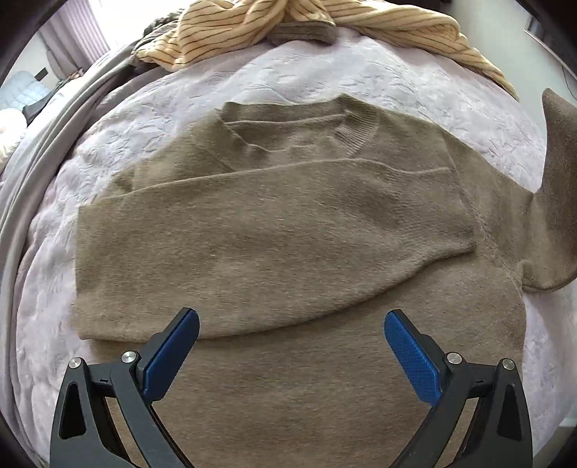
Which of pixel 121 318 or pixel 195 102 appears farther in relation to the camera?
pixel 195 102

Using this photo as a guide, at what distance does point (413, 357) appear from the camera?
7.2 cm

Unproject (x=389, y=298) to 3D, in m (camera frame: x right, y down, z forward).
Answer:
(0.071, 0.038, 0.145)

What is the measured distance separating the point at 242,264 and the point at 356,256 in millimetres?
80

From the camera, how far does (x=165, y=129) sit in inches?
8.56

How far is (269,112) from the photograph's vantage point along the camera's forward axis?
0.19 meters

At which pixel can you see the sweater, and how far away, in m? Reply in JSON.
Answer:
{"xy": [288, 252], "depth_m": 0.152}

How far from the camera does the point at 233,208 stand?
0.536 ft

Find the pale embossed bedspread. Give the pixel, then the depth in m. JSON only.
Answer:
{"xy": [414, 83], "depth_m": 0.214}

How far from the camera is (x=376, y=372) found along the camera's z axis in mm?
127

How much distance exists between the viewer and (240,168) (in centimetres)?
18.2

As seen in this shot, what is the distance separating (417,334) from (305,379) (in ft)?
0.28

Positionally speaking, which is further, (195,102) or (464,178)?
(195,102)

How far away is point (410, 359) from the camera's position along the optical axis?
74mm

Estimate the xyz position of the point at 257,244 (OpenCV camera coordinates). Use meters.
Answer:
(-0.023, 0.000, 0.155)

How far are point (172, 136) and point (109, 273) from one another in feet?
0.55

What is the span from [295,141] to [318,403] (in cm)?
21.4

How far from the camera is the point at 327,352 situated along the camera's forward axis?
0.14 meters

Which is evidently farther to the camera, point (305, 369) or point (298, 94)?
point (298, 94)
